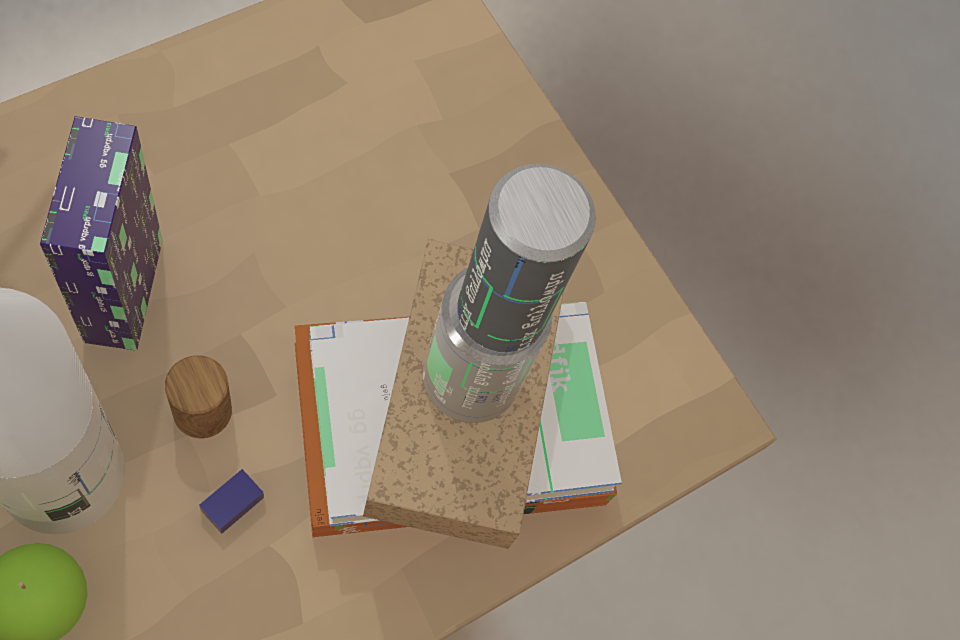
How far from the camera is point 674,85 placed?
6.357 ft

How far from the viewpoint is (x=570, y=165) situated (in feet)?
3.37

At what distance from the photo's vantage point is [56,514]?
809mm

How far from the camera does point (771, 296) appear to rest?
1.82m

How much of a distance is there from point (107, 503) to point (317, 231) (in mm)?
265

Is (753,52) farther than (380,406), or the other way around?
(753,52)

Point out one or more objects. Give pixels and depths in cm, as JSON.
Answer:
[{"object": "cylinder", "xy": [199, 396], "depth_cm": 84.6}, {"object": "block", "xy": [231, 501], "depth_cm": 86.7}]

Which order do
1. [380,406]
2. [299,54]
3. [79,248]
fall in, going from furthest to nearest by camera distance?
[299,54]
[380,406]
[79,248]

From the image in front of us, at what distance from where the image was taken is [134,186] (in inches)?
32.13

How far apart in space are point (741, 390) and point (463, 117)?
322mm

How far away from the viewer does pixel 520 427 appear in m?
0.82

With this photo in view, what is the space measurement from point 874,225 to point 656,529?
61.1 centimetres

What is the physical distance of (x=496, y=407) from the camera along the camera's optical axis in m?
0.79

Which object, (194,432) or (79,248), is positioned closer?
(79,248)

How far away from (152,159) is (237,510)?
0.980 ft

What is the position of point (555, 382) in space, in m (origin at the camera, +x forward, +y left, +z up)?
(0.890, -0.055, -0.045)

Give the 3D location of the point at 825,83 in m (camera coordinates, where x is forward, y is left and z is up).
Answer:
(1.980, -0.558, 0.382)

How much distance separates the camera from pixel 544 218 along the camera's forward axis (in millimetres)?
592
